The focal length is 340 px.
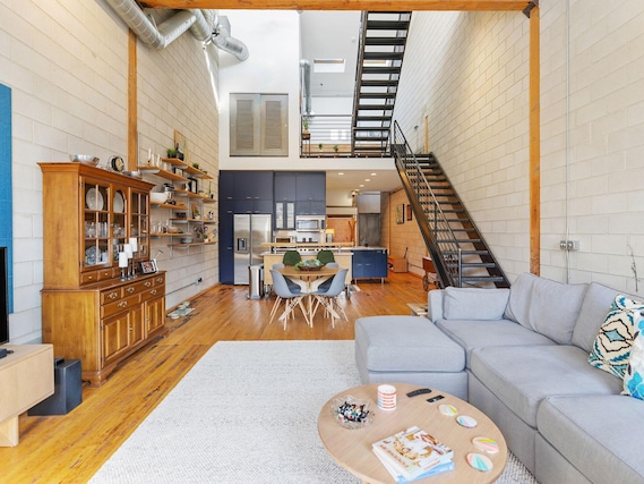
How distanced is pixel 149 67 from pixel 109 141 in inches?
65.9

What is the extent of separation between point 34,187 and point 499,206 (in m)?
5.06

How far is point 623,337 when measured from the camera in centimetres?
186

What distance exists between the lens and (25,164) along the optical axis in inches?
106

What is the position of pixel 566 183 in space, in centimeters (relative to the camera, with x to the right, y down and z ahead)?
(236, -57, 327)

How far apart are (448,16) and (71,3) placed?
606 centimetres

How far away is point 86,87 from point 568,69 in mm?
4746

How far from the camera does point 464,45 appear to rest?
5693 millimetres

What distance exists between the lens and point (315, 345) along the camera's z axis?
3.79 metres

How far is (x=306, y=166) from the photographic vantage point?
323 inches

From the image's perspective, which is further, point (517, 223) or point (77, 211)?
point (517, 223)

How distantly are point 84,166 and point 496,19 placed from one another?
530cm

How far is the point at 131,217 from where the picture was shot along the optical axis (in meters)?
3.64

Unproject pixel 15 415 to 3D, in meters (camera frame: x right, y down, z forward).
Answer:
(-1.82, 1.03, 2.00)

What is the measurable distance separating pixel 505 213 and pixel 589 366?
280cm

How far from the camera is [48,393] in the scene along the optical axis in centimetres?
224

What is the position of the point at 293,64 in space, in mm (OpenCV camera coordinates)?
(-693, -4329, 8218)

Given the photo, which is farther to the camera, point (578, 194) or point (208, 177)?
point (208, 177)

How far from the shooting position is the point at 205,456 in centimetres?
191

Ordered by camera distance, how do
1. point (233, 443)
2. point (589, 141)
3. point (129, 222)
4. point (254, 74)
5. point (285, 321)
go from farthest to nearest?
point (254, 74) > point (285, 321) > point (129, 222) > point (589, 141) > point (233, 443)

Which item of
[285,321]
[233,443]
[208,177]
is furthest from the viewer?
[208,177]

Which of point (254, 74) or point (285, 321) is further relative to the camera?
point (254, 74)

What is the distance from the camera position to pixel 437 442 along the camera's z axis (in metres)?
1.36
